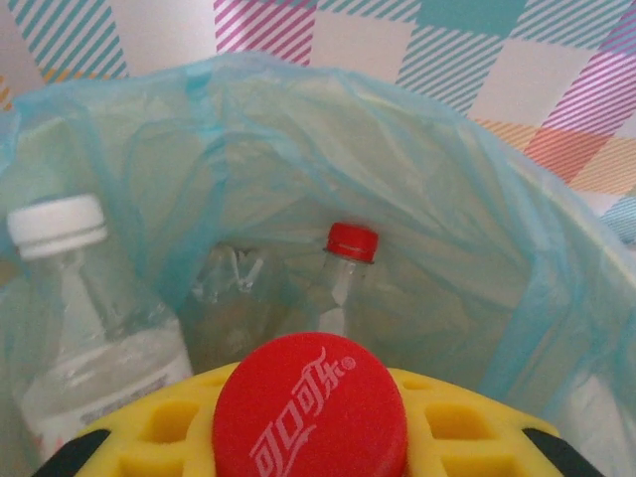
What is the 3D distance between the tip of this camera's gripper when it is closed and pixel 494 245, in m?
0.118

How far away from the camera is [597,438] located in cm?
12.4

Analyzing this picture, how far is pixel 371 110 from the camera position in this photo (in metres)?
0.182

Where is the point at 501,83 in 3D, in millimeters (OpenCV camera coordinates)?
(189, -156, 387)

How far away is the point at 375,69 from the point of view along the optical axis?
0.376 meters

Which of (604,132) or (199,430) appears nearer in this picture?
(199,430)

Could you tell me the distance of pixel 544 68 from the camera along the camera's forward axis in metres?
0.373

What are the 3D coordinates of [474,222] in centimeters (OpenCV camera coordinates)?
(7.3, -0.8, 17.5)

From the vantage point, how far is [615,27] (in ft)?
1.120

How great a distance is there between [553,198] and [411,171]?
0.061 m

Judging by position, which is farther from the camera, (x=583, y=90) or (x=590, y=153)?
(x=590, y=153)

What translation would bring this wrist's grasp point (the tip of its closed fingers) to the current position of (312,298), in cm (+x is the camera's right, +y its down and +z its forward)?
(-0.1, 0.2, 15.7)

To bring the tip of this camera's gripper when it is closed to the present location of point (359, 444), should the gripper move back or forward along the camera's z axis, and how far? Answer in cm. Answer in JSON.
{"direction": "back", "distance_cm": 3.6}

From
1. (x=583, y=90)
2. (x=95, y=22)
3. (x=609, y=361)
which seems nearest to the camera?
(x=609, y=361)

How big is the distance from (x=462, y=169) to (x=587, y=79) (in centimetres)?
32.5

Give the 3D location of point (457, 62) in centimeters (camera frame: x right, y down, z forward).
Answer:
(13.8, -16.9, 36.9)

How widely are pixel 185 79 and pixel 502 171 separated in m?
0.135

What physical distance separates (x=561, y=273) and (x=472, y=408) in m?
0.108

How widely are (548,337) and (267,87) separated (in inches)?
6.40

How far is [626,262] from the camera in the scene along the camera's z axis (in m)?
0.134

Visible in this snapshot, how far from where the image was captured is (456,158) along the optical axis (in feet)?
0.554

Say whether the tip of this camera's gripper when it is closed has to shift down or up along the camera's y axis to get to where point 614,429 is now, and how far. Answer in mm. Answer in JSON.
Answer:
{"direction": "down", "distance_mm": 25}

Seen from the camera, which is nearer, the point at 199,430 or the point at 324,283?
the point at 199,430

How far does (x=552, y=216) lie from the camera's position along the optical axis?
0.480 ft

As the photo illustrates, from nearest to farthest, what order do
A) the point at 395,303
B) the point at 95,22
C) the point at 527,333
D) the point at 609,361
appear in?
the point at 609,361 < the point at 527,333 < the point at 395,303 < the point at 95,22

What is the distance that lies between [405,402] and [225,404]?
3.2 cm

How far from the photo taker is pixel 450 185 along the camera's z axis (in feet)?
0.579
